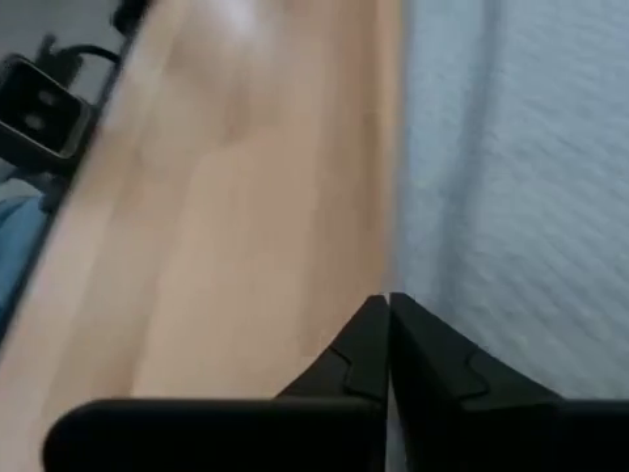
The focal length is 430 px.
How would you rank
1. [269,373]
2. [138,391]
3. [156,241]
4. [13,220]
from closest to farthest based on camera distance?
1. [269,373]
2. [138,391]
3. [156,241]
4. [13,220]

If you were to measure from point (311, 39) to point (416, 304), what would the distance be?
0.501 feet

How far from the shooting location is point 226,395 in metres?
0.133

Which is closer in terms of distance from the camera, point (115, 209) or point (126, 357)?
point (126, 357)

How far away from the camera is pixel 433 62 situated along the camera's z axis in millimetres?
154

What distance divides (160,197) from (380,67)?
114 millimetres

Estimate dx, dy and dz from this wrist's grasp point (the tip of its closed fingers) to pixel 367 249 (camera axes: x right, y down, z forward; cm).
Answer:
(-0.2, -1.5, 2.3)

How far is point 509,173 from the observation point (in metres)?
0.119

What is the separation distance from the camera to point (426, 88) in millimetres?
150

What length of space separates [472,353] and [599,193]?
6.6cm

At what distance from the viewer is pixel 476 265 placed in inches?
4.39

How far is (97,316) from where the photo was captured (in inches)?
7.22

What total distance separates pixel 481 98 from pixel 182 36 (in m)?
0.212

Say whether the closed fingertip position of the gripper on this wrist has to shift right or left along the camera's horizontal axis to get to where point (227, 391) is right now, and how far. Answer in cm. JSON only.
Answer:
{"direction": "left", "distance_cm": 4.5}

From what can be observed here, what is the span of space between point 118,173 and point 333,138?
5.15 inches

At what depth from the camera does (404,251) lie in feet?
0.407

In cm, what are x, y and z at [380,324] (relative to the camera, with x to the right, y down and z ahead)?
(1.3, 1.8, 8.5)

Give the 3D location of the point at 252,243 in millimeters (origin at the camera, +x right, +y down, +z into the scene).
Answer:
(-23, 3, 158)

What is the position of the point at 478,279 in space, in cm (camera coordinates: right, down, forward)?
(4.4, 1.2, 10.9)

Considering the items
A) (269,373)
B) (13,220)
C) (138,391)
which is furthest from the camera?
(13,220)

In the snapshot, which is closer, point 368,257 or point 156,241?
point 368,257

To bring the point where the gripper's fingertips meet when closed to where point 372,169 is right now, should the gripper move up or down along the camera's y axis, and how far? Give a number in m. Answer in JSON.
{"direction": "up", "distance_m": 0.042}

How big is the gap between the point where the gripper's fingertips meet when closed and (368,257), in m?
0.025

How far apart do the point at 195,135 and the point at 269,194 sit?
0.227ft

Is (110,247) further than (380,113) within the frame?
Yes

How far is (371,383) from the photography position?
6.2 cm

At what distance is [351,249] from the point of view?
0.134 metres
